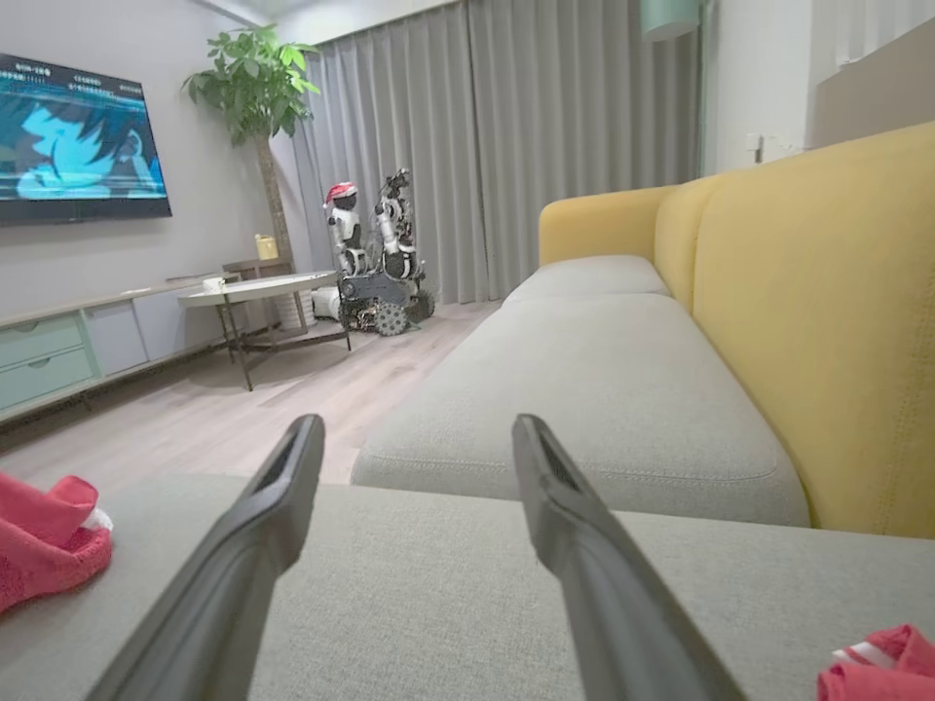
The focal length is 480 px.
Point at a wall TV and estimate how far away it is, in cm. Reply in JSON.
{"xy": [14, 126], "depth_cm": 197.7}
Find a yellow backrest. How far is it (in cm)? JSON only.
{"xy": [861, 321], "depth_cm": 44.5}
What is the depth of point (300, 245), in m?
3.867
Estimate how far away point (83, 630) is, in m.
0.351
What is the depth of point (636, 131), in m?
2.971
